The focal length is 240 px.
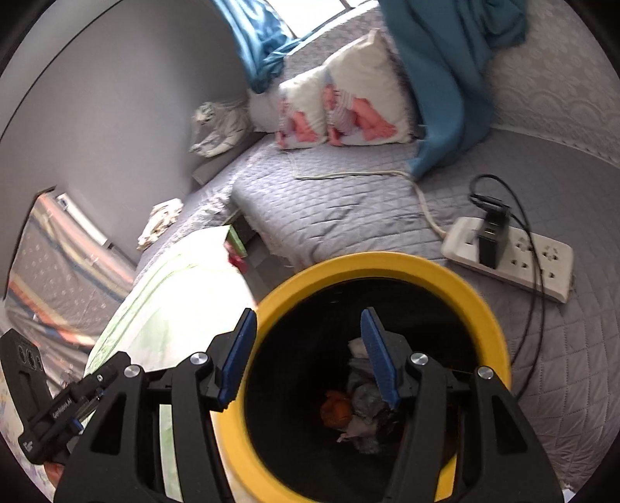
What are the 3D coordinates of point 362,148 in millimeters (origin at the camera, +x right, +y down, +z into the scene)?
(170, -337, 716)

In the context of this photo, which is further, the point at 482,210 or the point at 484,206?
the point at 482,210

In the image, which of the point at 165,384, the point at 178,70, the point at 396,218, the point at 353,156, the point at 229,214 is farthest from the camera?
the point at 178,70

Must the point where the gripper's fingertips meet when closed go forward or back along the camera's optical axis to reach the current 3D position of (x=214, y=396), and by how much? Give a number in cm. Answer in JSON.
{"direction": "back", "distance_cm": 6.6}

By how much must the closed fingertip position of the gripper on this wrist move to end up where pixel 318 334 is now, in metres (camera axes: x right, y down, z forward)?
(0.010, 0.070, 0.164)

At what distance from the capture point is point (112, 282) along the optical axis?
1.490 meters

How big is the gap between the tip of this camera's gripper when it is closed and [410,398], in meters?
0.076

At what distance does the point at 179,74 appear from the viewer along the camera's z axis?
1.532 m

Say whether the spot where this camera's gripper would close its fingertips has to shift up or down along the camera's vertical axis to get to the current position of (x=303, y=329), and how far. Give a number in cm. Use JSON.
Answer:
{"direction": "down", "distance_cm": 6.0}

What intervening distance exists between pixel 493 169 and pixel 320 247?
1.346 ft

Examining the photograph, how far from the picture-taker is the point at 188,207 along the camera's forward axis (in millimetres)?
1540

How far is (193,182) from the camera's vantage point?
203.3 cm

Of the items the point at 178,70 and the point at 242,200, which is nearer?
the point at 242,200

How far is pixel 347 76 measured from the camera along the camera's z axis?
618 millimetres

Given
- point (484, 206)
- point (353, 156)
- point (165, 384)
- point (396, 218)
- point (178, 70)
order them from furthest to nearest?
point (178, 70), point (353, 156), point (396, 218), point (484, 206), point (165, 384)

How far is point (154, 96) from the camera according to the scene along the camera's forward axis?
1.514 metres

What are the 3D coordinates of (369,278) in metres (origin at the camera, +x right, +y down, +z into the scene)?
(0.064, 0.029, 0.249)

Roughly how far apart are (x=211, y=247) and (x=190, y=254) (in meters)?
0.092

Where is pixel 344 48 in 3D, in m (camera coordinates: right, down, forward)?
(0.117, -0.685, 0.578)

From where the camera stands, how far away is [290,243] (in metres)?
0.578

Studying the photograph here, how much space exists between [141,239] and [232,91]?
1.605 meters

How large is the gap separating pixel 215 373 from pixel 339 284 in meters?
0.203

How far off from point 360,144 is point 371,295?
629 millimetres

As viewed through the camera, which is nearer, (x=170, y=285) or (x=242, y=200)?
(x=170, y=285)

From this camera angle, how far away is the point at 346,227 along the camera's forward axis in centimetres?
47.2

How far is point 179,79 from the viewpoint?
61.39 inches

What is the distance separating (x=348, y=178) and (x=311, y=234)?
0.200 m
